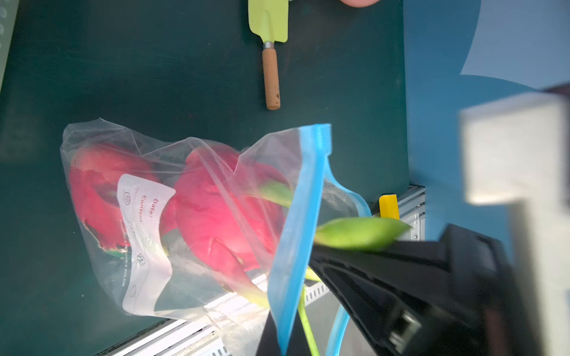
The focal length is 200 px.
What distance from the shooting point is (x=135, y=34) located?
253mm

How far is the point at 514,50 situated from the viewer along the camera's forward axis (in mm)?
335

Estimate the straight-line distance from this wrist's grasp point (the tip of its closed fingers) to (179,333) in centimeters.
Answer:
36.9

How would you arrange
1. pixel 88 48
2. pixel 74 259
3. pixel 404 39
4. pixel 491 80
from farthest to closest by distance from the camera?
pixel 404 39
pixel 491 80
pixel 74 259
pixel 88 48

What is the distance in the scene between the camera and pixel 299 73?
352 mm

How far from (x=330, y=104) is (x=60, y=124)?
40.2 cm

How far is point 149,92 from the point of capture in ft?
0.889

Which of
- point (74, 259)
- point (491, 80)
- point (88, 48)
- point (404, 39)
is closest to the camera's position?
point (88, 48)

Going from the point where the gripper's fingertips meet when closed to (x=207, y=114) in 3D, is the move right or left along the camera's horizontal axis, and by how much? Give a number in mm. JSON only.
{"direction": "left", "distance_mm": 113}

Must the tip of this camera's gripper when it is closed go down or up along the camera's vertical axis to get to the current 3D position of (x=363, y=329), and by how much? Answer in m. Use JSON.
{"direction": "down", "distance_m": 0.029}

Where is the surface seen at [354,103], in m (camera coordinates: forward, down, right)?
(0.416, -0.170, 0.153)

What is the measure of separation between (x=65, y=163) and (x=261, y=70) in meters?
0.291

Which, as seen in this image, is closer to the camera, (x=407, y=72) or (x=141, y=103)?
(x=141, y=103)

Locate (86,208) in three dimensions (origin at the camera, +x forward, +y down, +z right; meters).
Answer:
(0.261, 0.021, -0.256)

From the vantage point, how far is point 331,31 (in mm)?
361

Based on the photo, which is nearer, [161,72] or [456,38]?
[161,72]

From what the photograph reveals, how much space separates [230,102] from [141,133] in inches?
5.22

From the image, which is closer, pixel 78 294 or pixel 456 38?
pixel 78 294

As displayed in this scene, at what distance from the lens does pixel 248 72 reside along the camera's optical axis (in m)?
0.317

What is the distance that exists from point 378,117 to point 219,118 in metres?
0.348

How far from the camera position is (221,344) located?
0.396 metres

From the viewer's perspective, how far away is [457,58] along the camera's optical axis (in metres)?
0.391

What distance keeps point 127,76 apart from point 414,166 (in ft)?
2.056

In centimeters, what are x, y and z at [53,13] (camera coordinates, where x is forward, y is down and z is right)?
(22.2, -18.5, -25.3)

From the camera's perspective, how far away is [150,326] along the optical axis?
336 mm

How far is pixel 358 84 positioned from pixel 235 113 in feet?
0.862

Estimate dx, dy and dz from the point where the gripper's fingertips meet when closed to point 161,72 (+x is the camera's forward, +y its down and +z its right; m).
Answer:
(0.177, -0.202, -0.164)
